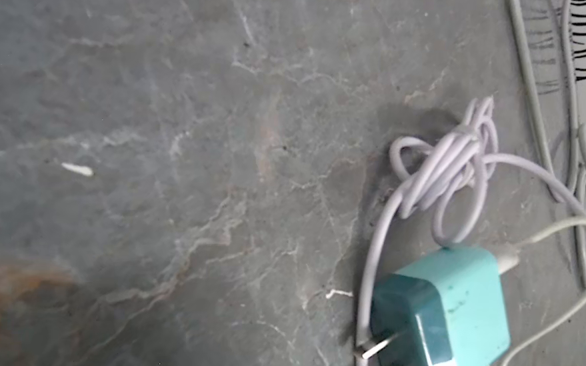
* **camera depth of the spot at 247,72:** 12.9 centimeters
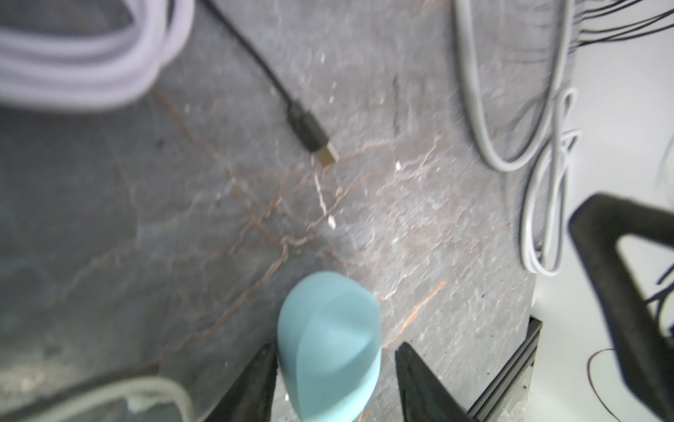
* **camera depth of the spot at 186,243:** 7.3 centimeters
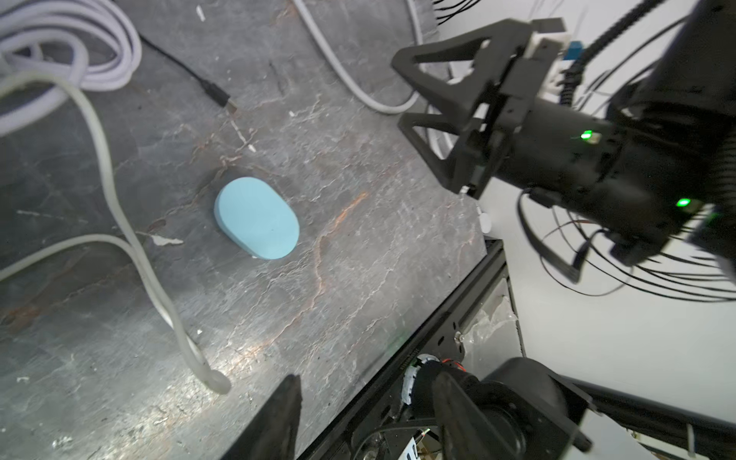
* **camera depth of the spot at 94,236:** 14.0 centimeters
